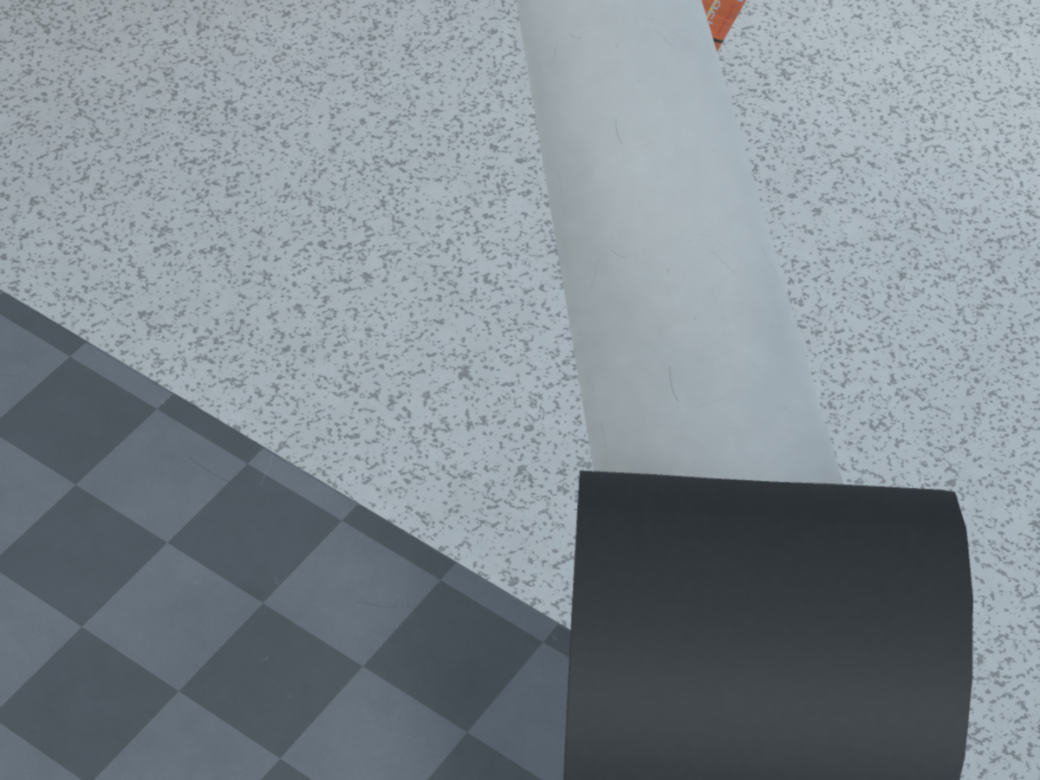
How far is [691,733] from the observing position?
33.5 cm

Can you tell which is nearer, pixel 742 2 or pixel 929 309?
pixel 742 2

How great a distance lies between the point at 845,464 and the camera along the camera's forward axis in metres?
1.518

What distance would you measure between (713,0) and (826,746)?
1.553 feet

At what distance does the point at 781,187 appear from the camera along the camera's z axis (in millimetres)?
1699

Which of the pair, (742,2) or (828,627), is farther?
(742,2)

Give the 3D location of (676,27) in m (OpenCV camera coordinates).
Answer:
(0.035, -0.082, 0.477)

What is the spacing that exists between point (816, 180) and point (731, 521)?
139.0 centimetres

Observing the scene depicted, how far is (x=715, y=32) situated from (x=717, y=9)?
0.010 meters

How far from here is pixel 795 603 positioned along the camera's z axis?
33.4cm

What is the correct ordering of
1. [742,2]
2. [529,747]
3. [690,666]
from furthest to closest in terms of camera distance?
[742,2], [529,747], [690,666]

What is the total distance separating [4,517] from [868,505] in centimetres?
42.3

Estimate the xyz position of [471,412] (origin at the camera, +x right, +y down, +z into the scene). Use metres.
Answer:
(-0.036, 0.017, 1.544)

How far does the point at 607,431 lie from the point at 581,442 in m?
1.140

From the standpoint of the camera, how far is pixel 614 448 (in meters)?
0.384

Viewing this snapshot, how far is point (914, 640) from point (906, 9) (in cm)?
157.9

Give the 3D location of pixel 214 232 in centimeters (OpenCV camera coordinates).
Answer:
(-23.9, -12.3, 165.7)

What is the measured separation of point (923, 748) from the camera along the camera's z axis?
13.15 inches

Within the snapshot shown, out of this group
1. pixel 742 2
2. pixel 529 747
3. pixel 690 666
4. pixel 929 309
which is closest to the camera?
pixel 690 666

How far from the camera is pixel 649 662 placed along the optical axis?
0.333m

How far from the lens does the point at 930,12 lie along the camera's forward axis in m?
1.841

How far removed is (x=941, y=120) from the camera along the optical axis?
1.753 m
